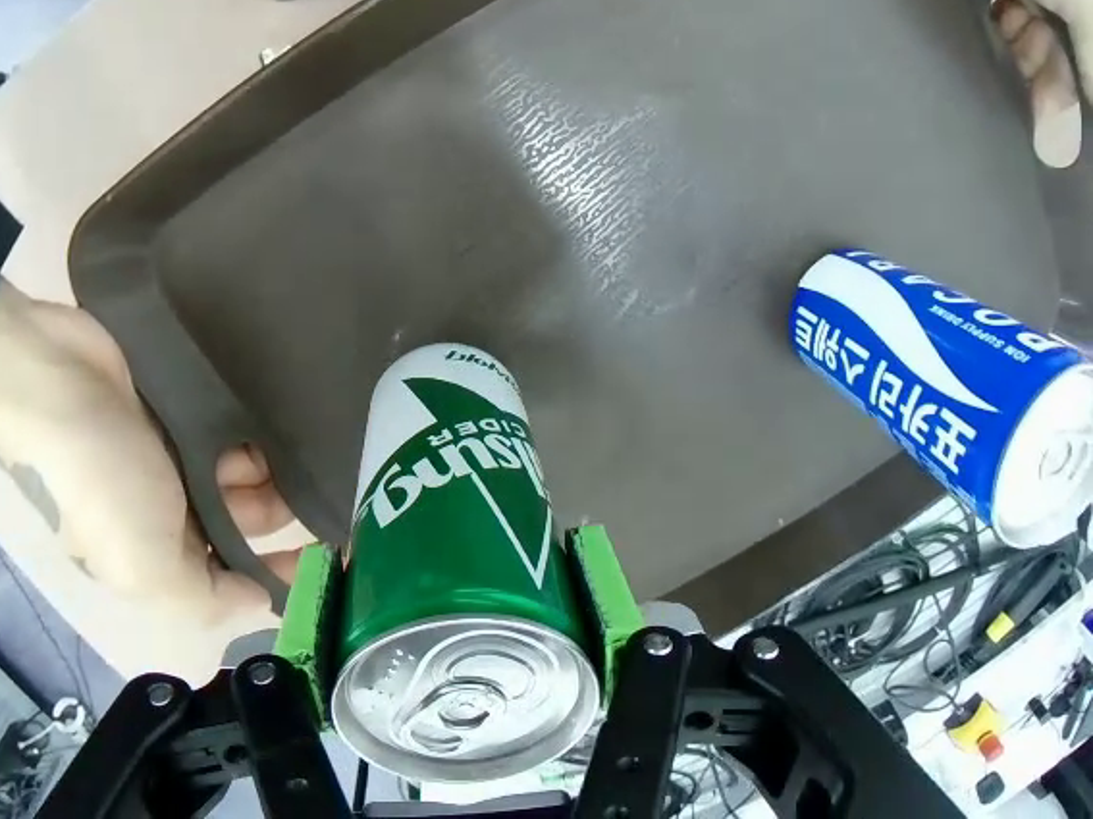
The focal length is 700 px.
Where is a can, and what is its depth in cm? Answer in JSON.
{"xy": [465, 683], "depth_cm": 12.0}
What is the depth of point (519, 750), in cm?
12.9
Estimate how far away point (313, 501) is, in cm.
28.3
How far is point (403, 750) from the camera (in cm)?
12.9
